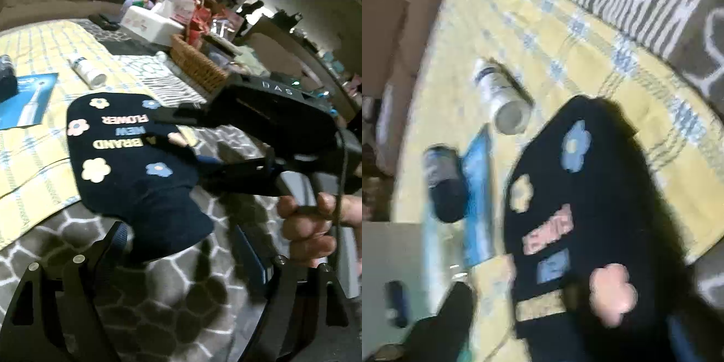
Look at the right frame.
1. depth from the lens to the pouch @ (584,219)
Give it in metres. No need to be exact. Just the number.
0.15
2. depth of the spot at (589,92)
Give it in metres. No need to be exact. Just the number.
0.18
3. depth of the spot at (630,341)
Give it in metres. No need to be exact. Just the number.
0.12
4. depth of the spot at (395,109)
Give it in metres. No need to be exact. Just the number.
1.16
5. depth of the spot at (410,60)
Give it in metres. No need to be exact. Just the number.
1.06
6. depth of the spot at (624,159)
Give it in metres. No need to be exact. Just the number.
0.14
